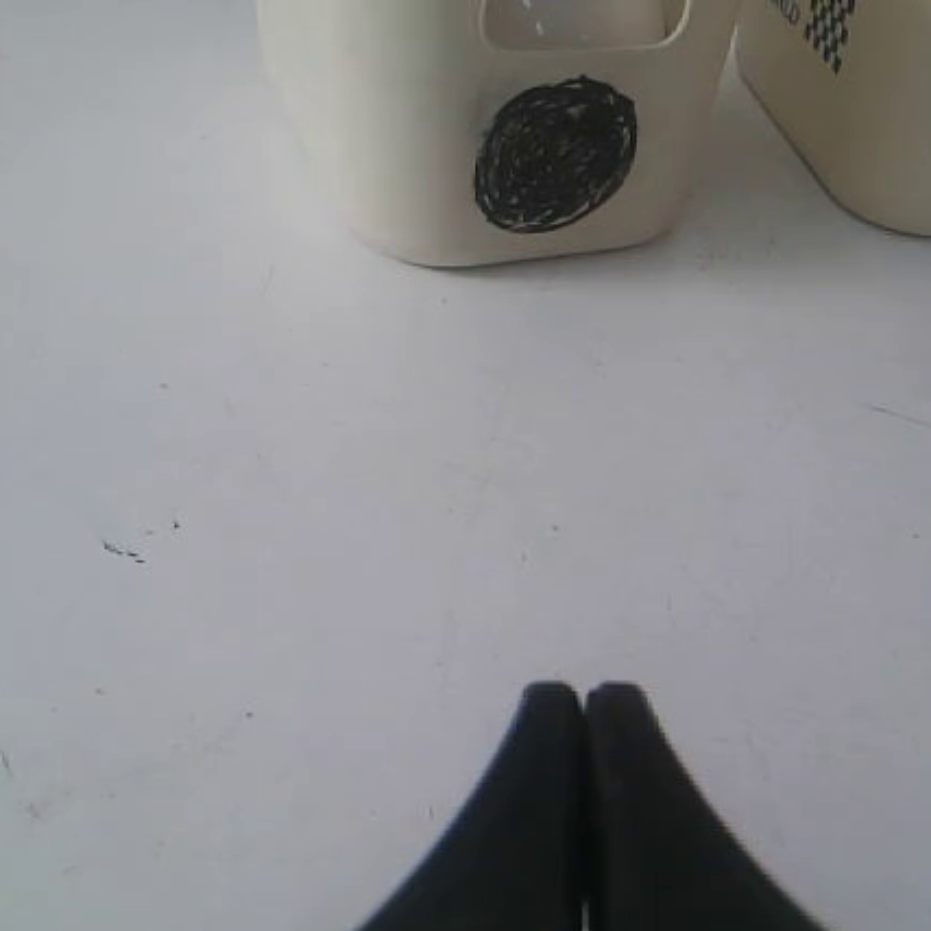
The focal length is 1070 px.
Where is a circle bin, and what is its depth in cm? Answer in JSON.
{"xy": [463, 151], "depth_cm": 44.1}
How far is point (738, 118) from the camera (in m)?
0.652
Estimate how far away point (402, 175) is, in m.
0.447
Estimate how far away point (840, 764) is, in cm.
30.1
